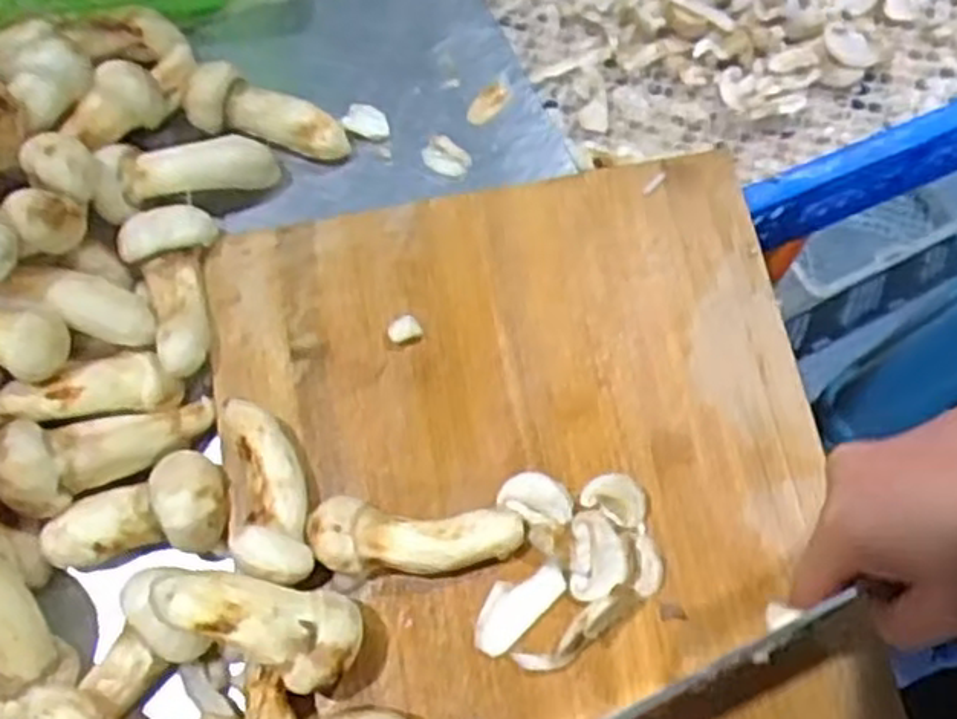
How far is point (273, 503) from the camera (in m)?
0.431
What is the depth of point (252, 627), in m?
0.401
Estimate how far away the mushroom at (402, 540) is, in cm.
43.9
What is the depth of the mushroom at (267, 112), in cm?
53.1
